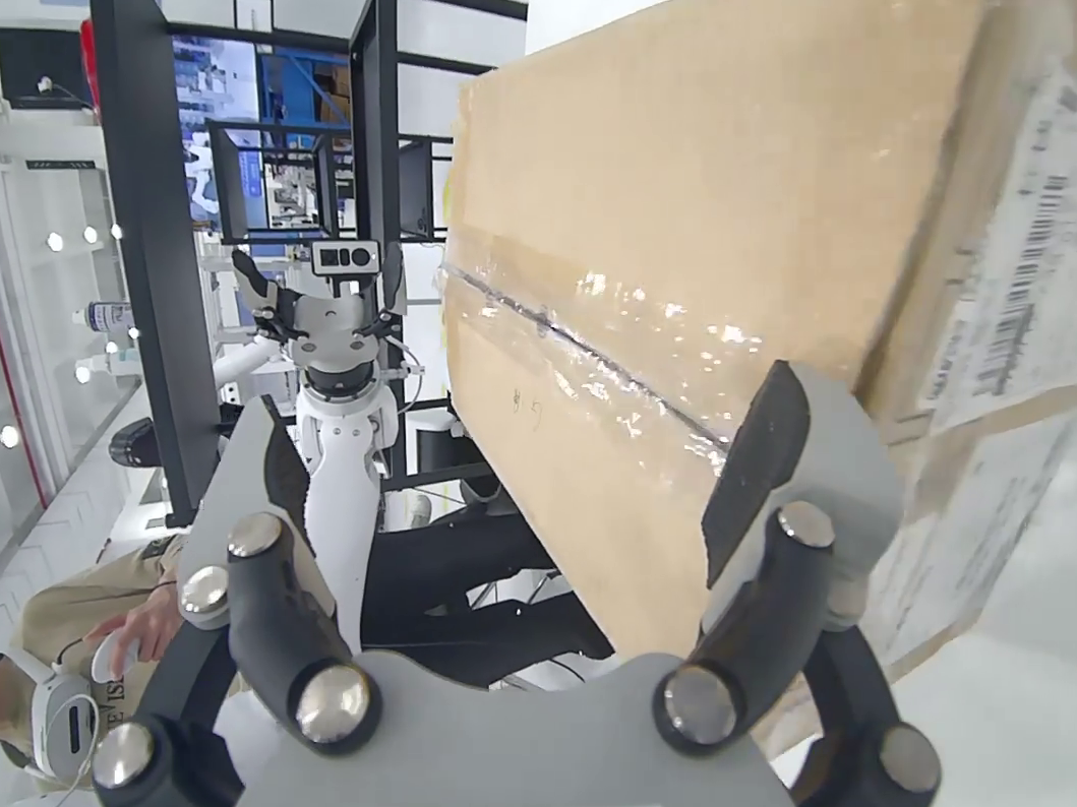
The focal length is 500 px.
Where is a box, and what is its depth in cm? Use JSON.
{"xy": [908, 181], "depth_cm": 9.0}
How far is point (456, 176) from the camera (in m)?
0.33
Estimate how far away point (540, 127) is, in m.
0.22
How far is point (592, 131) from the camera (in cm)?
18.0
